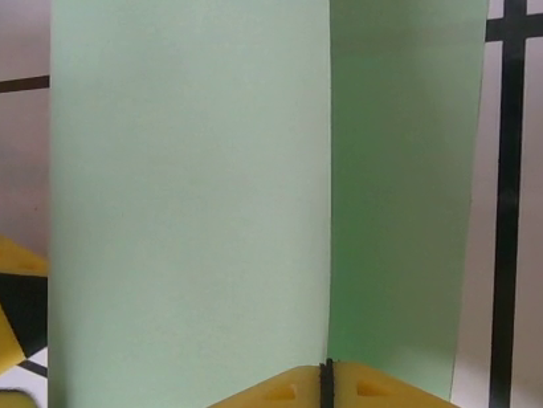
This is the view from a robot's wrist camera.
[request] Which has the larger distance to the camera, point [350, 319] or point [538, 390]?
[reply] point [350, 319]
[request] What is the distance between the camera and point [248, 37] in inches? Leave out the unit.
[reply] 4.6
[request] Point [110, 237] and point [484, 236]: which one is nearer to the camera?
[reply] point [484, 236]
